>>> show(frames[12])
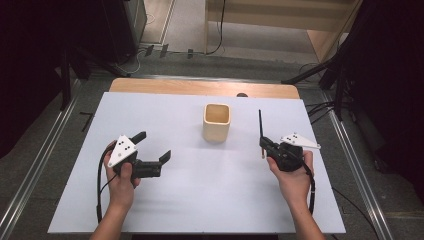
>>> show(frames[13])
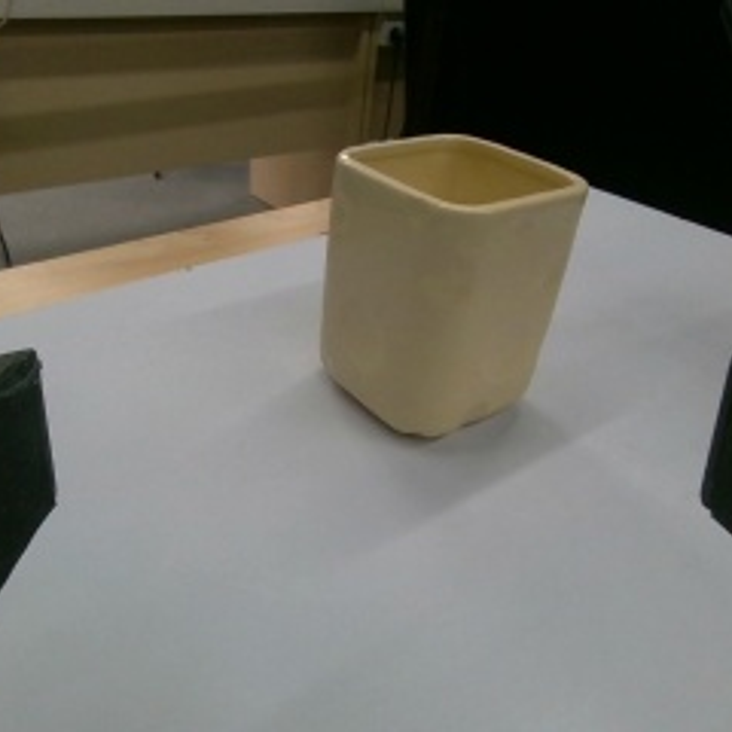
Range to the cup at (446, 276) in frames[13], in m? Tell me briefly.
Roughly 0.246 m from the viewpoint.

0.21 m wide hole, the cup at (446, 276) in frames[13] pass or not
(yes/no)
Yes

